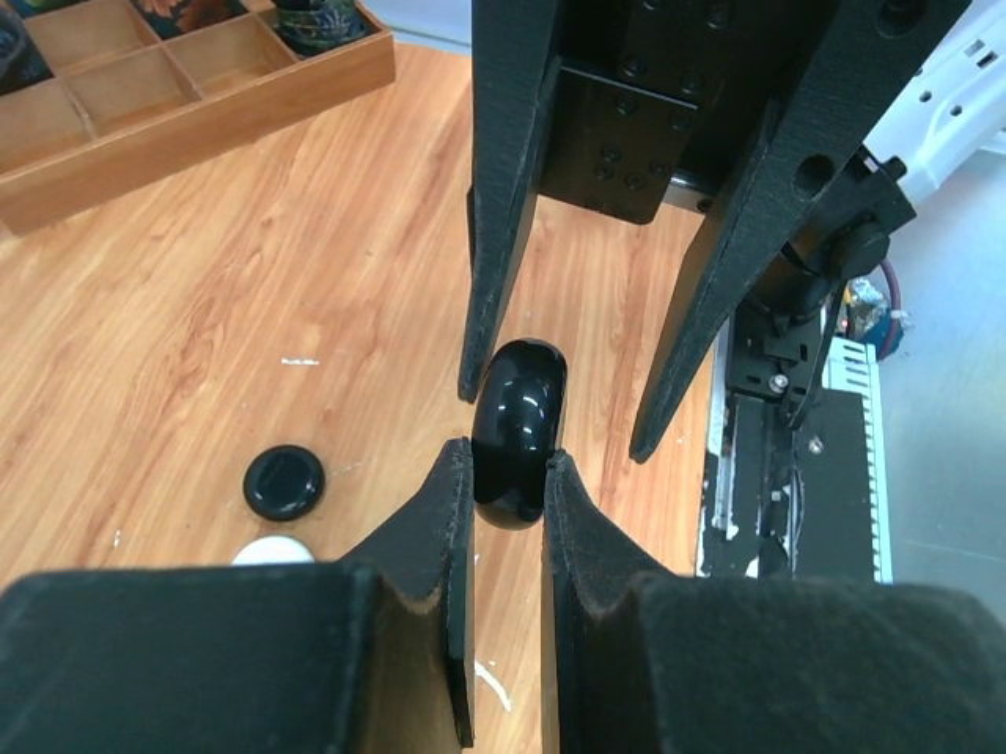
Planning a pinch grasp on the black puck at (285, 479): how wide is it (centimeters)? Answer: 4.8 cm.
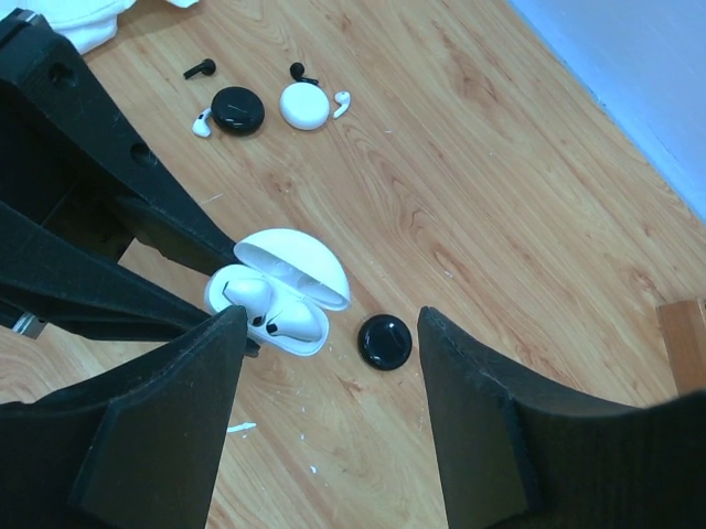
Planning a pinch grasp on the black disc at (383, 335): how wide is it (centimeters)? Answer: 4.8 cm.
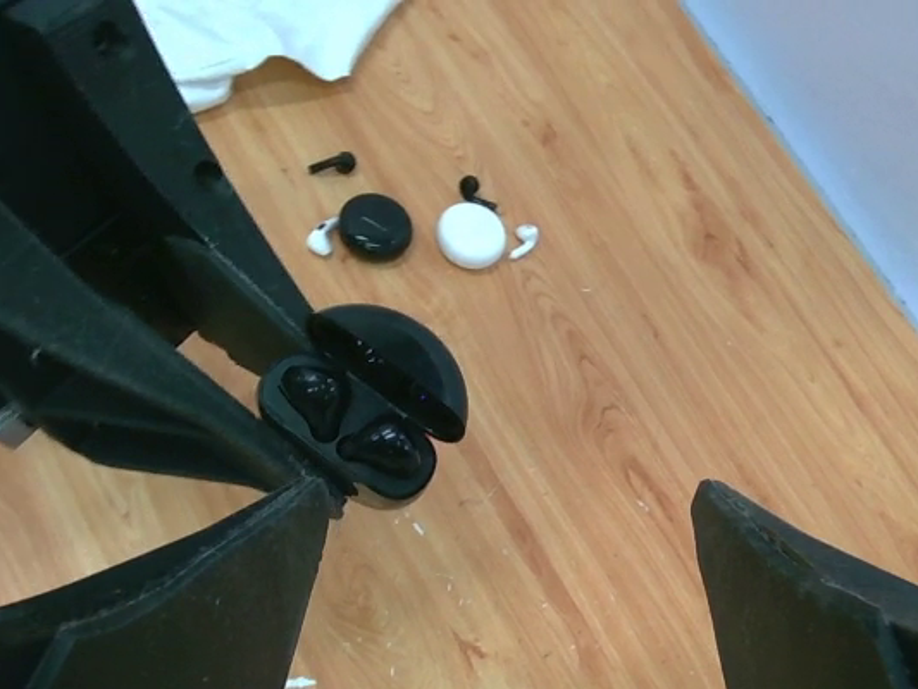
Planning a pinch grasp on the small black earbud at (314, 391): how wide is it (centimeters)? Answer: 1.3 cm.
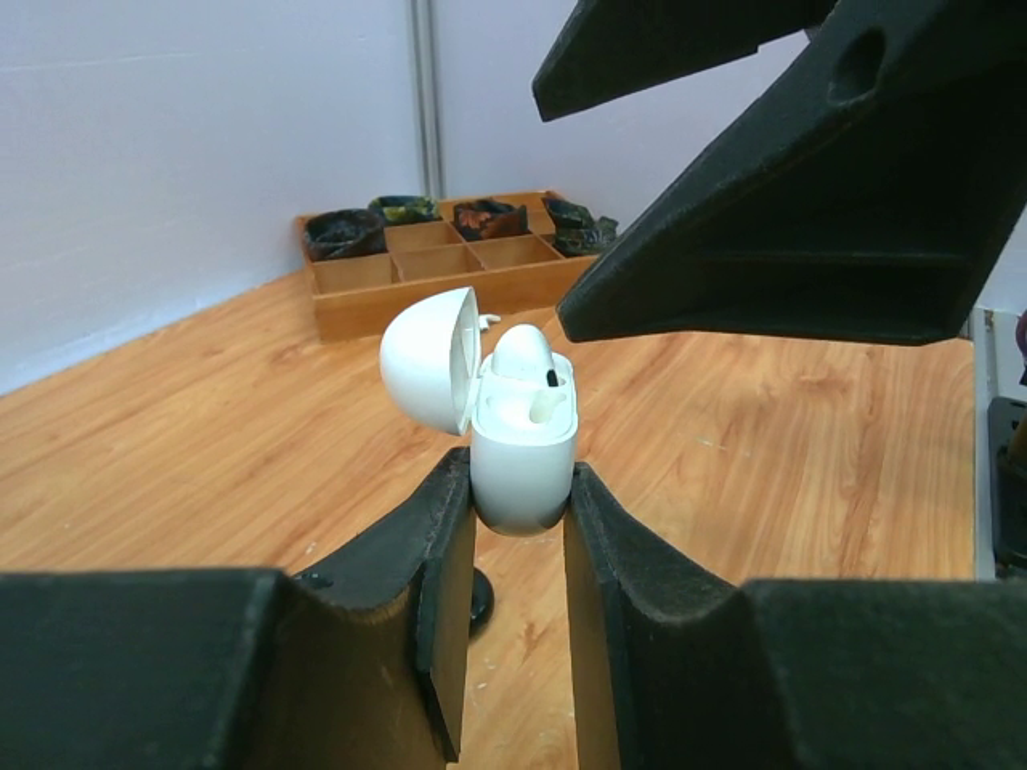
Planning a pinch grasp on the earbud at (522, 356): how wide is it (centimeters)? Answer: 1.2 cm.
